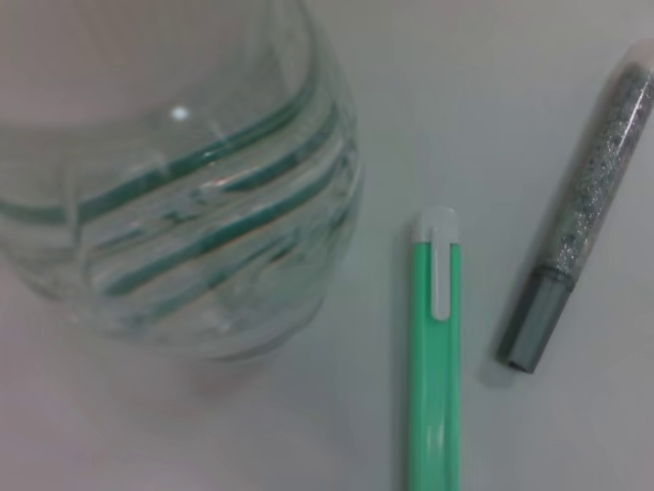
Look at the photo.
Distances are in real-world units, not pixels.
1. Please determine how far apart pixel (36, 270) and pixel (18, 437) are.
~5.2 centimetres
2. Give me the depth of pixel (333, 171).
~21.3 centimetres
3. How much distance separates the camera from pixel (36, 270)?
~20.2 centimetres
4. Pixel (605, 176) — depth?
~21.1 centimetres
